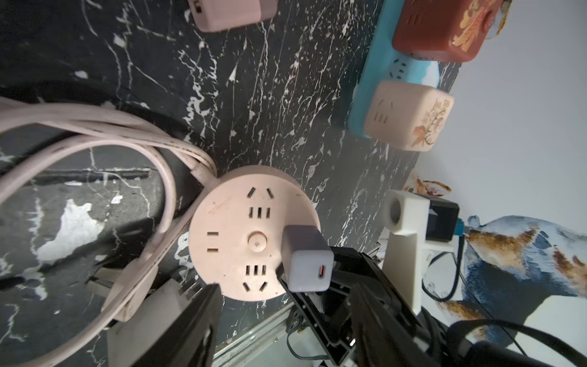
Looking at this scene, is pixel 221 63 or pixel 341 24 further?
pixel 341 24

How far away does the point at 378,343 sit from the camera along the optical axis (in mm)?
61

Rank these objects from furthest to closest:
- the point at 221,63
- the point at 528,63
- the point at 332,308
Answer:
the point at 528,63
the point at 332,308
the point at 221,63

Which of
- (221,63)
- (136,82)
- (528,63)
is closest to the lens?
(136,82)

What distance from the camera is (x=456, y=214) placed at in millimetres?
155

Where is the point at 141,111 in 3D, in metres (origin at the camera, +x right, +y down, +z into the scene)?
(-0.088, -0.039, 0.124)

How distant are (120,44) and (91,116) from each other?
3.8 centimetres

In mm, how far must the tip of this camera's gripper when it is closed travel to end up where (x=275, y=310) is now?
299

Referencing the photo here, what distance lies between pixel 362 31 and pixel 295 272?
23.2cm

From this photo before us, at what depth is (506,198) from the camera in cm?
47.1

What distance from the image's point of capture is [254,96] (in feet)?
0.543

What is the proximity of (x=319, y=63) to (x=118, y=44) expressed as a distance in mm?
153

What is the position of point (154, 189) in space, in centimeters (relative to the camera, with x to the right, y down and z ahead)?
(-9.5, 0.7, 14.7)

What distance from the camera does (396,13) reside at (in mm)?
206

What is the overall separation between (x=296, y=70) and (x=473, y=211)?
58.7 cm

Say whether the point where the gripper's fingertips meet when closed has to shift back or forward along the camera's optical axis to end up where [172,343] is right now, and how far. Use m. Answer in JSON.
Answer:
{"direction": "back", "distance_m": 0.041}

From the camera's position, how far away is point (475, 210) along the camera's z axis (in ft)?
1.671

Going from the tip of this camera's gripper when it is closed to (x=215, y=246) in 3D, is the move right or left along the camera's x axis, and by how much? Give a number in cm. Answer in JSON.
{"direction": "left", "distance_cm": 5.1}

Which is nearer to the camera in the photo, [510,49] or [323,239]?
[323,239]

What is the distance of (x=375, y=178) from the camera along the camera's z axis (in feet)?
1.284

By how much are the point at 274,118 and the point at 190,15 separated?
89mm

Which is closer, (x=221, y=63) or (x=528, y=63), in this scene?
(x=221, y=63)

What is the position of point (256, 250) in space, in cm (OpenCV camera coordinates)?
(-2.2, 4.8, 15.1)

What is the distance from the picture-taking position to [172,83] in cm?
12.7

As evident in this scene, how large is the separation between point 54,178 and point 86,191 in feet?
0.050

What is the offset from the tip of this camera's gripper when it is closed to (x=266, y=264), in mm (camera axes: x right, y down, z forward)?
(-16, 10, 61)

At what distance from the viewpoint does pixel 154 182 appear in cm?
14.5
